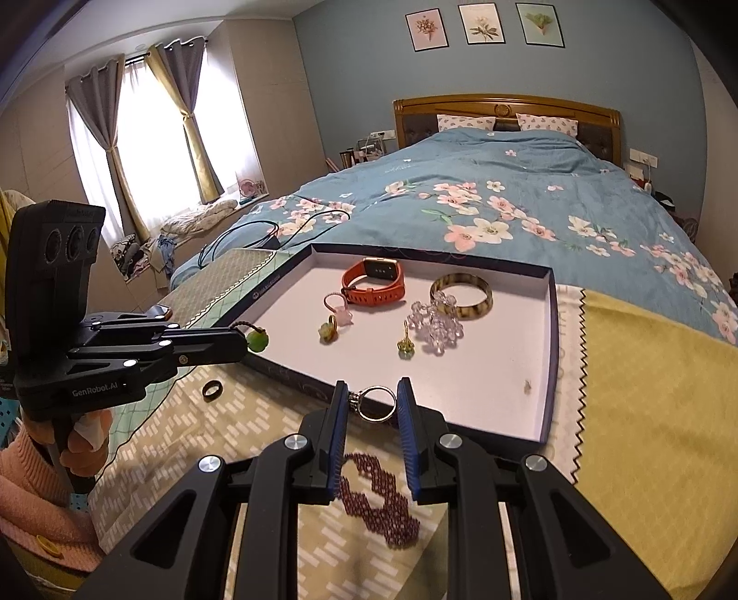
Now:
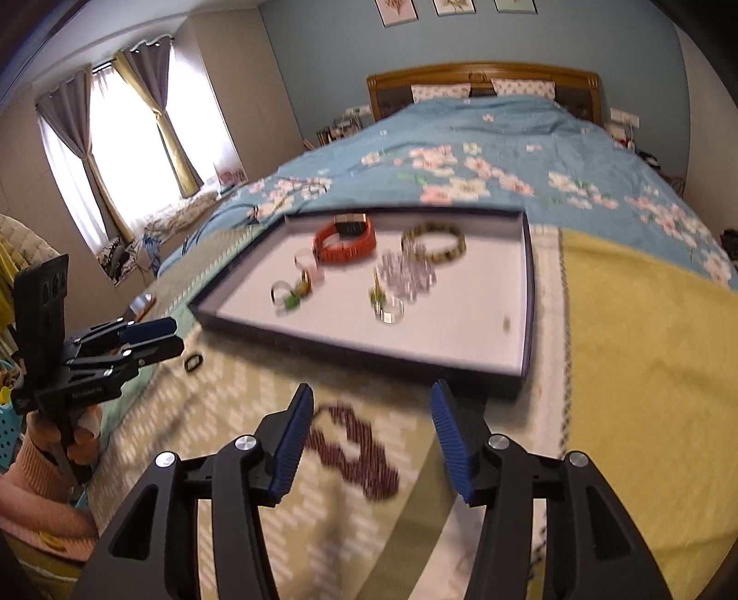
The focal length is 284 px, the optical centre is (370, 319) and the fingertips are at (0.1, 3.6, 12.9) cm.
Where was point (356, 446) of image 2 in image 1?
[381, 496]
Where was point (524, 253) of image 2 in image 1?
[549, 314]
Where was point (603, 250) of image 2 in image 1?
[621, 311]
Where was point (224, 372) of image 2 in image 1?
[245, 406]
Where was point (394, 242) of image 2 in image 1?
[423, 290]
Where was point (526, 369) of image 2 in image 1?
[543, 434]
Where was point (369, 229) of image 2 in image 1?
[399, 275]
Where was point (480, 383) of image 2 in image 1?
[499, 445]
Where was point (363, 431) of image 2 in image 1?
[387, 483]
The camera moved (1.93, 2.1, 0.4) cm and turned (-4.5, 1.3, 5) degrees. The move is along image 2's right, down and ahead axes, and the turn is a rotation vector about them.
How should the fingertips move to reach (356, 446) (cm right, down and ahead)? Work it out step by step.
Match in image 1: (381, 496)
Lens distortion: too large to triangulate
Depth ≈ 15.0 cm
Right of the camera ≈ -0.8 cm
Down from the camera ≈ 7.2 cm
From the fingertips = (right, down, depth) - fingertips = (-0.8, 7.2, 15.0) - (0.1, 3.6, 12.9) = (-0.9, 3.6, 2.1) cm
Is that point where the fingertips would close? no
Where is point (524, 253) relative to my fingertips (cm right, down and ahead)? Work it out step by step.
Match in image 1: (549, 314)
Lens distortion: too large to triangulate
Depth ≈ 22.3 cm
Right of the camera ≈ 13.8 cm
Down from the camera ≈ -5.9 cm
From the fingertips = (right, down, depth) - fingertips = (13.8, -5.9, 22.3) - (0.1, 3.6, 12.9) = (13.7, -9.5, 9.4) cm
Is that point where the fingertips would close? no
